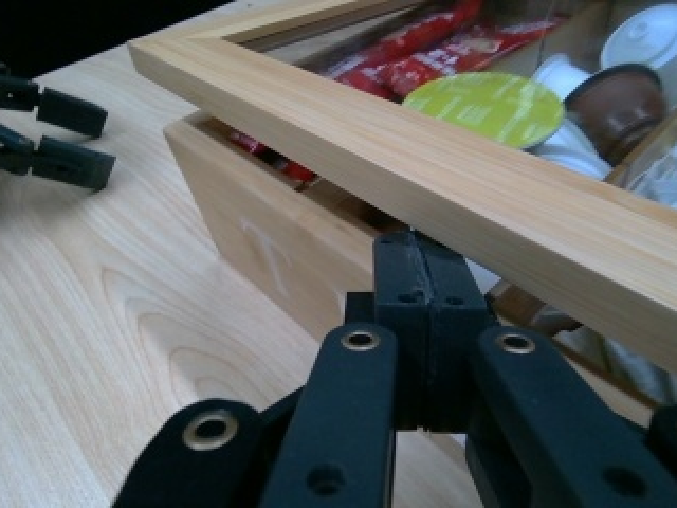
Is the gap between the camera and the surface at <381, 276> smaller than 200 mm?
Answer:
Yes.
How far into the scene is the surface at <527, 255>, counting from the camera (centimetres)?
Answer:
Roughly 7.7 cm.
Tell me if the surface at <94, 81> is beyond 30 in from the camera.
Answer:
No.
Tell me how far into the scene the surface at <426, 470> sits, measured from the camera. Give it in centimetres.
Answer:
Roughly 15.0 cm.
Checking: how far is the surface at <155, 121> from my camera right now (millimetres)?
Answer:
Roughly 365 mm.
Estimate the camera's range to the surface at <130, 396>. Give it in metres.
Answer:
Roughly 0.191 m.
